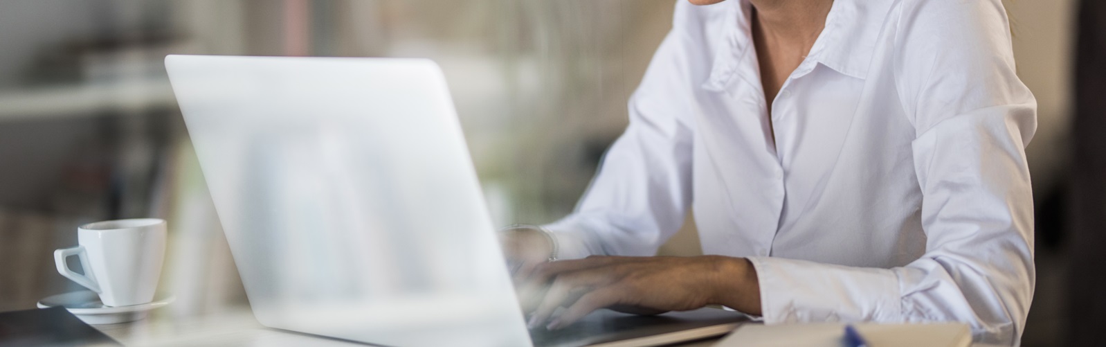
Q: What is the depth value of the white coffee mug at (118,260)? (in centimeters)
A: 115.9 cm.
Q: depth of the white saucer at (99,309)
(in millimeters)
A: 1125 mm.
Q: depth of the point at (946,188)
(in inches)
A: 49.7 in.
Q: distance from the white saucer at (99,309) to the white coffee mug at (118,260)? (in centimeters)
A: 5.7 cm.
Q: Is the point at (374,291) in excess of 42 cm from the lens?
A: Yes.
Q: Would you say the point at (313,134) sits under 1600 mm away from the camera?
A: Yes.
